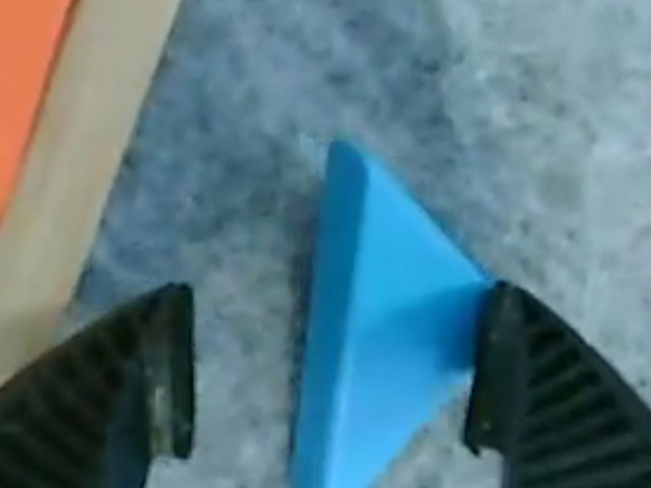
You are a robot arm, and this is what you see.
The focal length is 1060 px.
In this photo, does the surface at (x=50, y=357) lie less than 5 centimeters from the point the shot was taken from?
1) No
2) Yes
1
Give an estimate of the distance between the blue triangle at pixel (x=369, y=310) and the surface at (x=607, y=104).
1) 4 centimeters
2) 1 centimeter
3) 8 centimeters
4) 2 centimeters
1
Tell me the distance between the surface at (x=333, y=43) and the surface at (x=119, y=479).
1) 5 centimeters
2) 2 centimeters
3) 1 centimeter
1
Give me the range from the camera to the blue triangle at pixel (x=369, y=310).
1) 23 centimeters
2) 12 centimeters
2
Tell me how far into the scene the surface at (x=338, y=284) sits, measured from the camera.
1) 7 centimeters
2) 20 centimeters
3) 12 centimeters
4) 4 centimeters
3
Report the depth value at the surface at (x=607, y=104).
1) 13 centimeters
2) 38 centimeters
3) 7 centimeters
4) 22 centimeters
1
